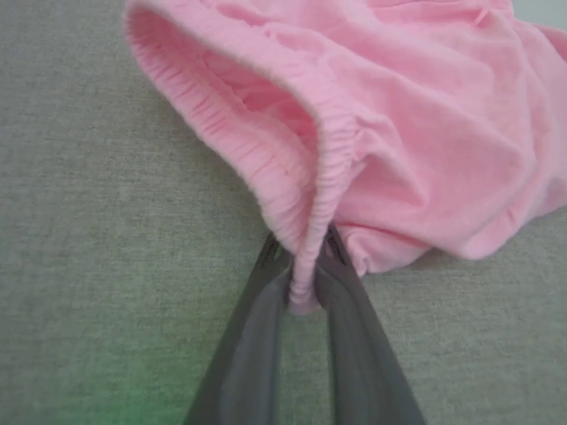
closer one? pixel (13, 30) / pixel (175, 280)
pixel (175, 280)
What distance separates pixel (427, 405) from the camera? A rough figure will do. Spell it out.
nine centimetres
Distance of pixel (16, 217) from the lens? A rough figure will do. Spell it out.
ten centimetres
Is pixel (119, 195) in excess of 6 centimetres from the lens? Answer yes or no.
yes
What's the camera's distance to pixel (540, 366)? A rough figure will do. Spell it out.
ten centimetres
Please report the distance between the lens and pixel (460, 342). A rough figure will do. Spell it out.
ten centimetres
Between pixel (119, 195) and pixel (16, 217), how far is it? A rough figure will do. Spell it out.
three centimetres
